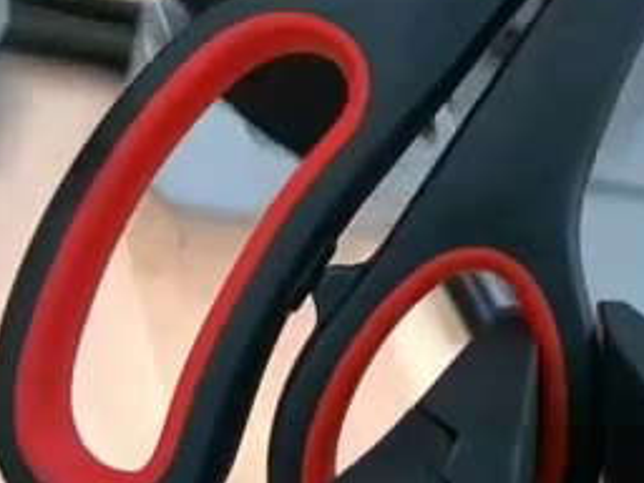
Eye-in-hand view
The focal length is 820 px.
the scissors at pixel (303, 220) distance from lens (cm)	10.0
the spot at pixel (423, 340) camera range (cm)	50.8
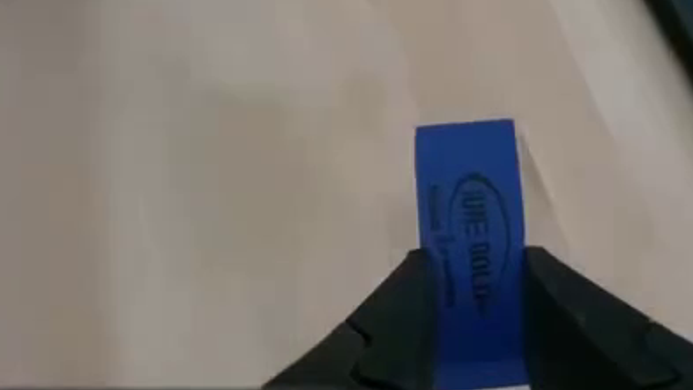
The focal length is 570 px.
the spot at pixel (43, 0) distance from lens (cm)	27.5
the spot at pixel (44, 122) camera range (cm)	25.0
